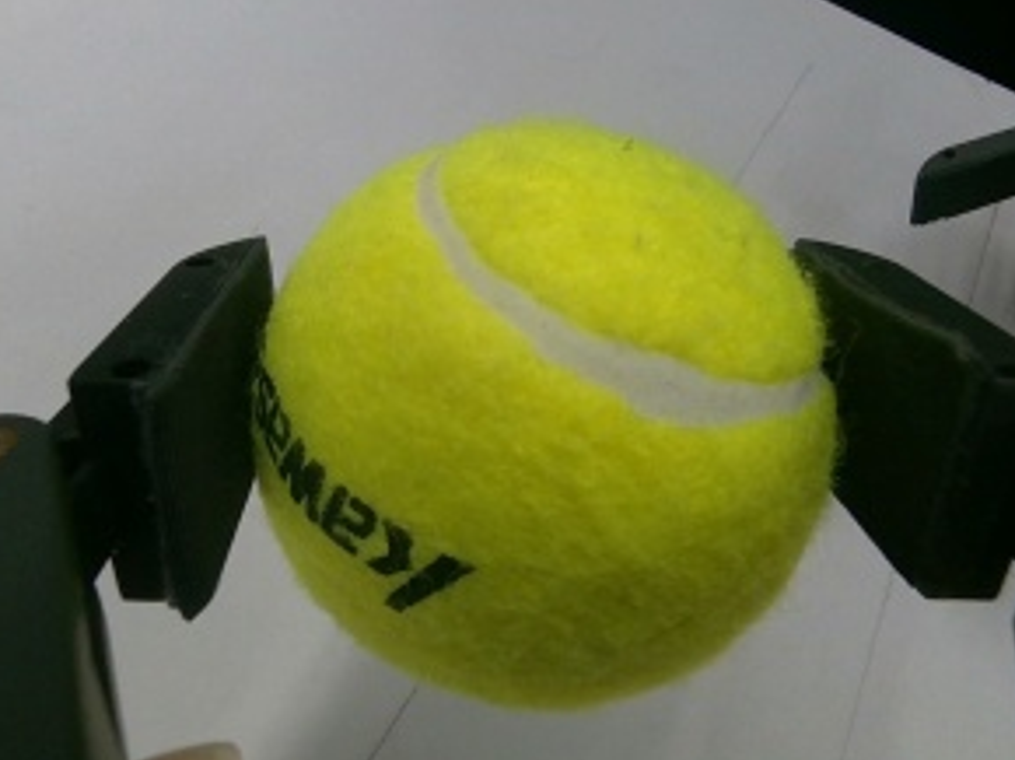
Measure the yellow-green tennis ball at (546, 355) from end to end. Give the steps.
Actual span ≈ 6.3 cm
Edge pixels: (546, 124), (546, 705)
Span in pixels = 705 - 124 = 581 px
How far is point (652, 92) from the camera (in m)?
0.299
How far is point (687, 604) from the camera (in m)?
0.073
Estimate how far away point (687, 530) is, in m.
0.070
